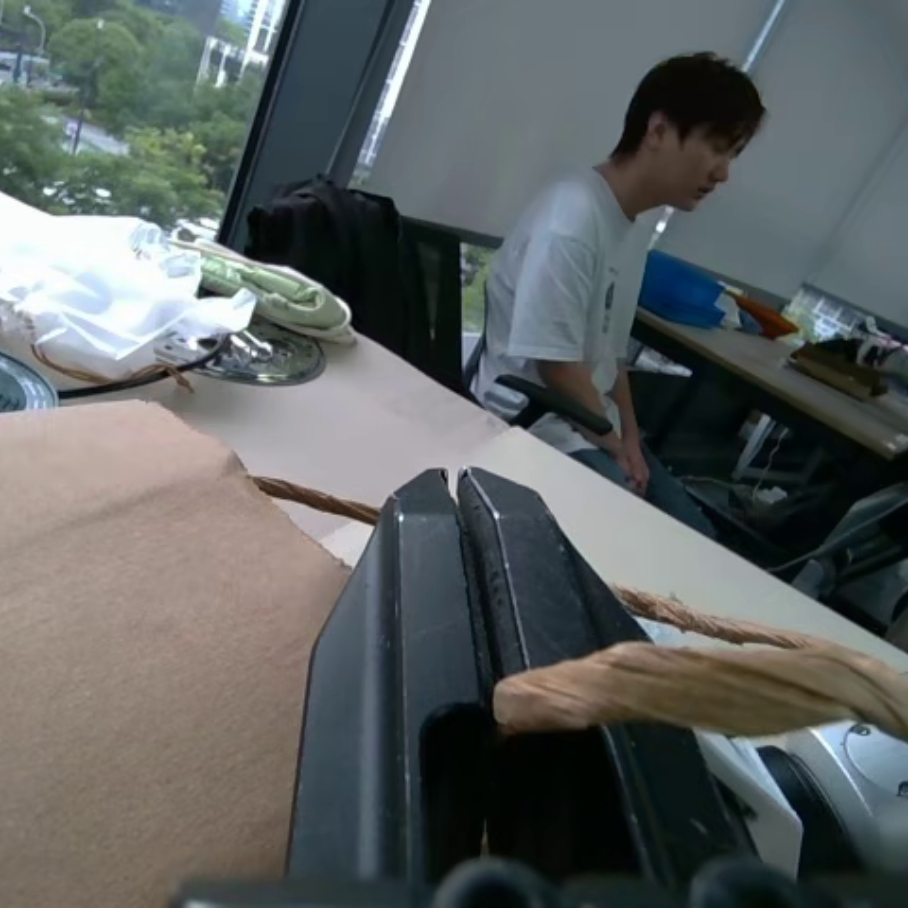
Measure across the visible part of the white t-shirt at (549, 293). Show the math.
True size: about 27.8 cm
Edges: (486, 284), (634, 305)
Size in the image = sqrt((634 - 486)^2 + (305 - 284)^2) = 149 px
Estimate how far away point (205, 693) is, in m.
0.096
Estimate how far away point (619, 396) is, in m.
1.503
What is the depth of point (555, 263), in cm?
117.9
